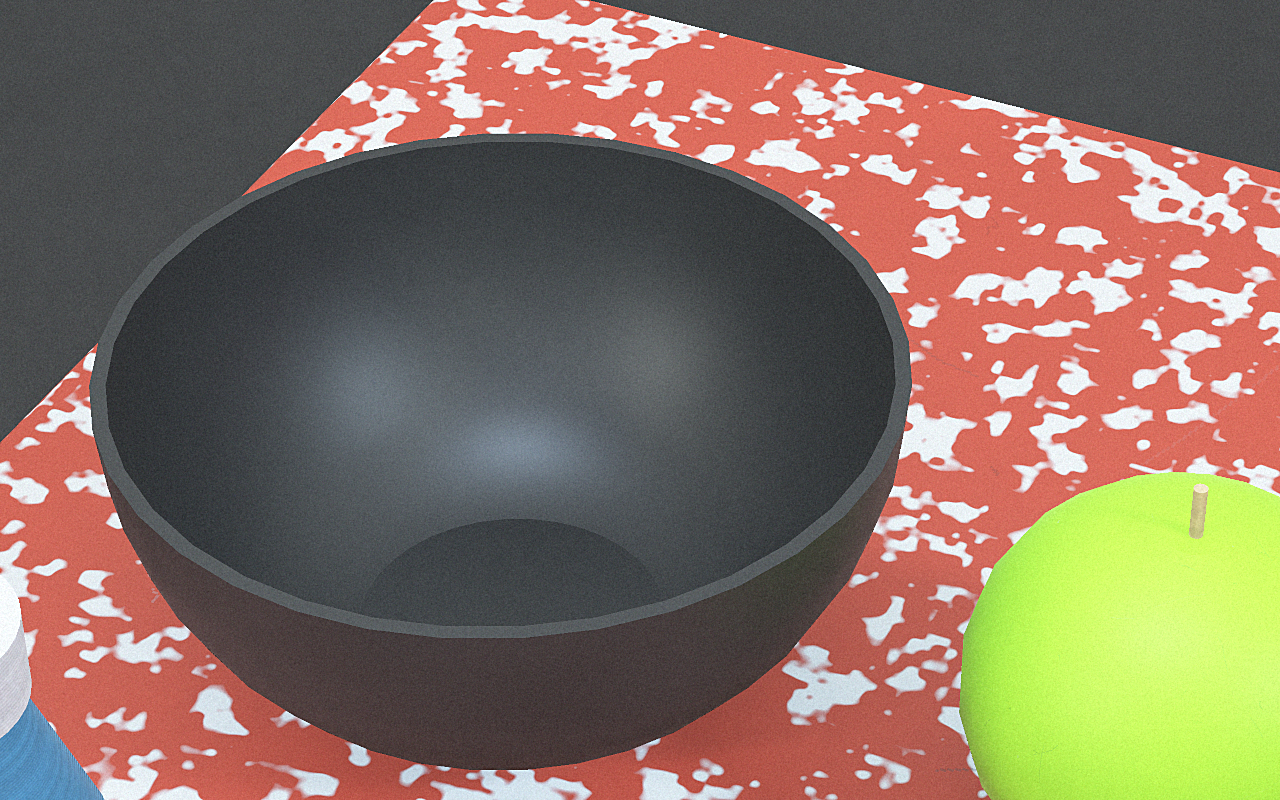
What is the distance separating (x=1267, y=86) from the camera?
100.31 inches

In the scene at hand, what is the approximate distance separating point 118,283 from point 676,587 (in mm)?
1711

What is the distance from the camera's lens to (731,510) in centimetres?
71.3

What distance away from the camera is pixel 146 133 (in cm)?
251.6

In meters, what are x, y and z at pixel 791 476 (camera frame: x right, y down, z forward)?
(0.030, 0.015, 0.704)

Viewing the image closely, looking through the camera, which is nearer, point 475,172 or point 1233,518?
point 1233,518

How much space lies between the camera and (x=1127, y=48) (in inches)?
101.91

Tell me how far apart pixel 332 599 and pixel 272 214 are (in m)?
0.08

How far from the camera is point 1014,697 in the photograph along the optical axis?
24.24 inches

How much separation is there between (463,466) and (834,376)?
0.08 meters

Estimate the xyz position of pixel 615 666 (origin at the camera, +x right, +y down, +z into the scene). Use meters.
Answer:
(-0.004, 0.045, 0.614)

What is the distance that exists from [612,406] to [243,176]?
1.77 metres

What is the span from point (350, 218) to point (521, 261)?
3.7cm

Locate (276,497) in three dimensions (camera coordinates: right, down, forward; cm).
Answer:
(-7.2, 1.9, 71.3)

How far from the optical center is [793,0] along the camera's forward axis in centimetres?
264.4

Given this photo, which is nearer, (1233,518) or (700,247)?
(1233,518)

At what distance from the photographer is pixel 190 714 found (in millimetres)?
688

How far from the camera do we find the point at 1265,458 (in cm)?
74.5

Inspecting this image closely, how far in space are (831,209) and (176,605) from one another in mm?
229

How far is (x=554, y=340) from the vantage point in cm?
73.5
